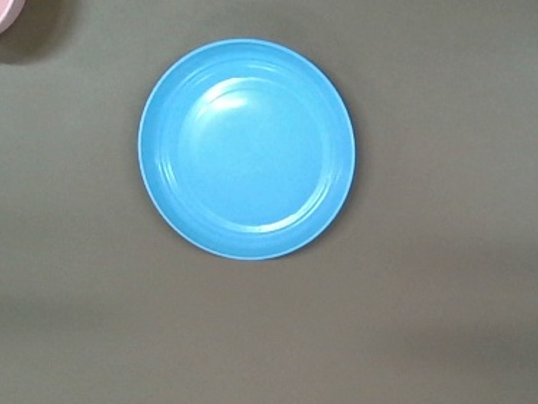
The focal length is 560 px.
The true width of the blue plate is 19.9 cm.
